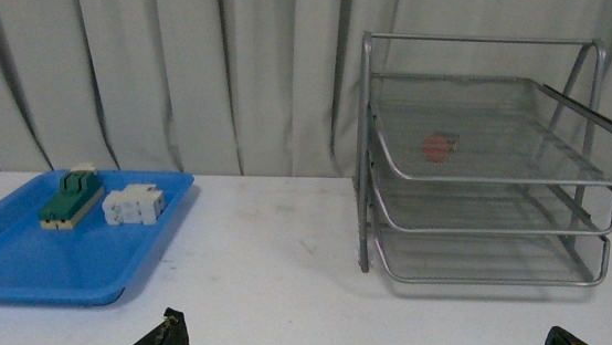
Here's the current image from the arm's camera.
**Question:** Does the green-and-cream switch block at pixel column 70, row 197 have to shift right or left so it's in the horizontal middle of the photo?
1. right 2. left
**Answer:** 1. right

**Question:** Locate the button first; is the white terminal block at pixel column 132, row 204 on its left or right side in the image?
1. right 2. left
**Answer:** 2. left

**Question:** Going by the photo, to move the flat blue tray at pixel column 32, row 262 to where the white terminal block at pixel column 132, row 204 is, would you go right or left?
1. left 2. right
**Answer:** 2. right

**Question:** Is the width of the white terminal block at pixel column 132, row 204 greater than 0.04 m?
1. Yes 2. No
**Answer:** 1. Yes

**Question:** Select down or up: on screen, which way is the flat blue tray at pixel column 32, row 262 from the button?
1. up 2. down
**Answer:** 2. down

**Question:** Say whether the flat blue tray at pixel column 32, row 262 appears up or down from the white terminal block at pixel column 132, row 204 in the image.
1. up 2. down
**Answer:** 2. down

